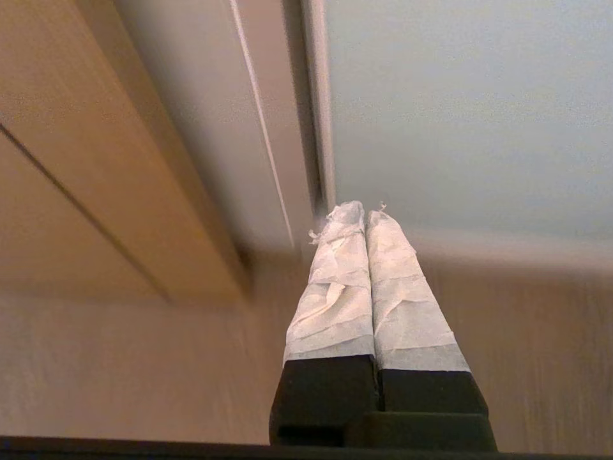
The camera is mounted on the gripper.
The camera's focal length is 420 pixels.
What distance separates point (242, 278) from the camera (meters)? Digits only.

0.72

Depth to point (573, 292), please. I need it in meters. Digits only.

0.76

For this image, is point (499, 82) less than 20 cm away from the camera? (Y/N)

N

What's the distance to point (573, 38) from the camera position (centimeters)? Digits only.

40

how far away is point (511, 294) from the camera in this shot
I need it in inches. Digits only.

30

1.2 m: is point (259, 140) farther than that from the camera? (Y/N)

N

